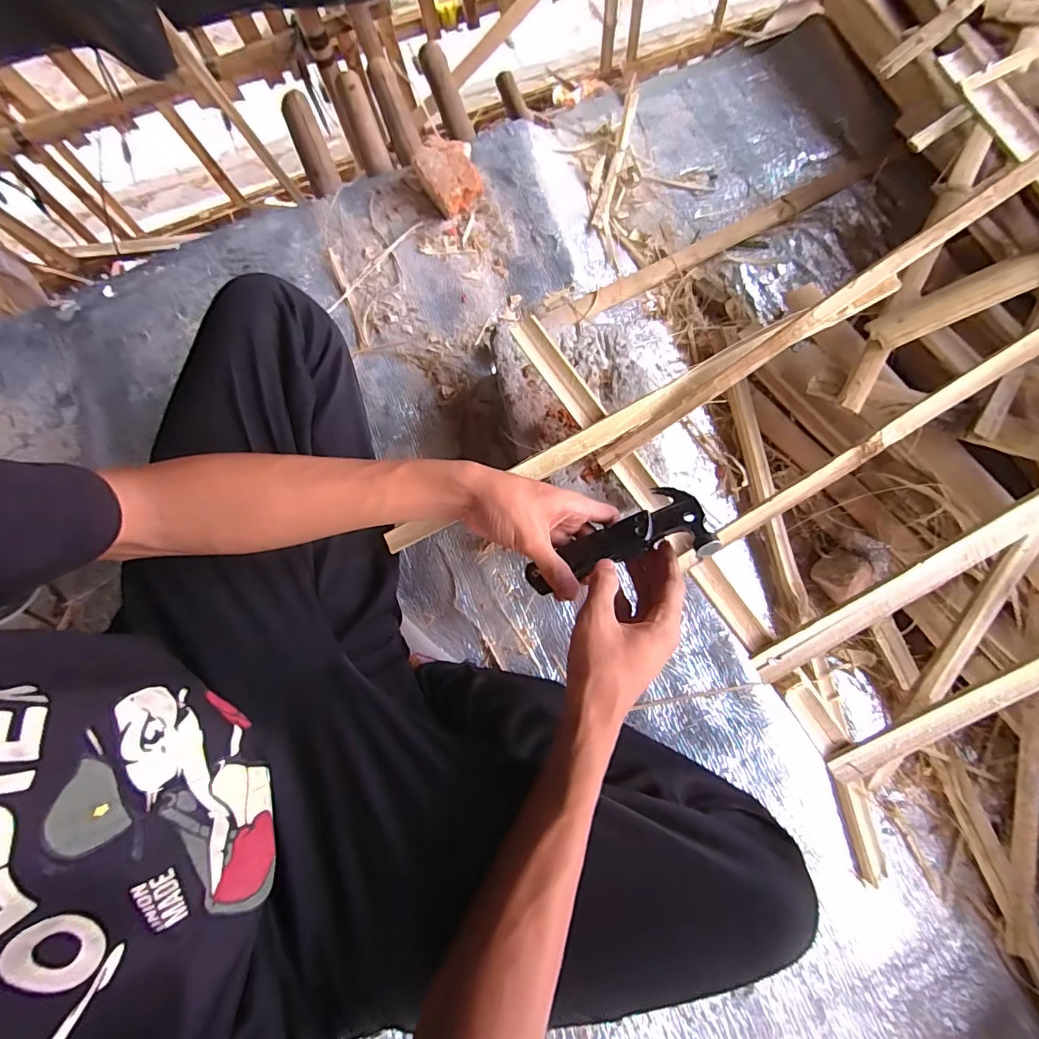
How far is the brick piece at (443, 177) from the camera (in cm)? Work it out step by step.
Edge pixels: (431, 135), (468, 212)
Physical size: about 11.1 cm
Size in pixels = sqrt((468 - 431)^2 + (212 - 135)^2) = 85 px
Focal length: about 480 px
Depth = focal length * physical size / size in pixels = 480 * 11.1 / 85 = 62.7 cm
